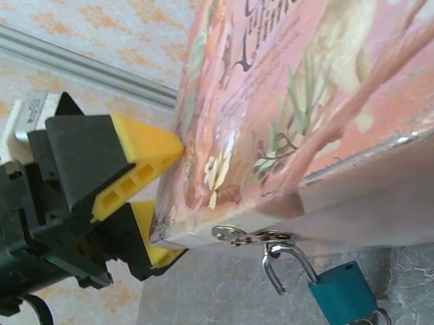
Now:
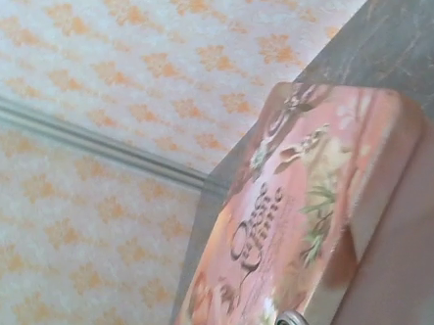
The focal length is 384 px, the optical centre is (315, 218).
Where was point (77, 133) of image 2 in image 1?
[27, 42]
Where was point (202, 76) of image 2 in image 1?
out of view
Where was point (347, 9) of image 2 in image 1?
out of view
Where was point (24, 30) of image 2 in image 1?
out of view
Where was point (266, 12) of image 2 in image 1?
out of view
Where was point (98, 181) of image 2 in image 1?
hidden
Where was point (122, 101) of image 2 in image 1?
[72, 1]
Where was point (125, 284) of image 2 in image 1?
hidden
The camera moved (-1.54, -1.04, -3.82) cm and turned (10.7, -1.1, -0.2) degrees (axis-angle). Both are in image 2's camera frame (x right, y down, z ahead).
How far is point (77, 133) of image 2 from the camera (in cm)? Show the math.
In image 1: (27, 42)
Lens distortion: small
Without the rotation = (27, 42) rotated by (-10.7, 1.1, 0.2) degrees = (56, 124)
Shift in x = 56 − 77 = -21 px
Pixels from centre = 56 − 315 = -259 px
Depth = (focal length × move right − pixels from centre × move ahead) ÷ shift = (384 × (-1.54) − (-259) × (-3.82)) ÷ (-21) = (-591.36 − 989.38) ÷ (-21) = -1580.74 ÷ (-21) = 75.3 cm
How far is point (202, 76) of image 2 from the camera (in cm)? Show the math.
In image 1: out of view, so can't triangulate
Depth by eye ≈ 57.9 cm
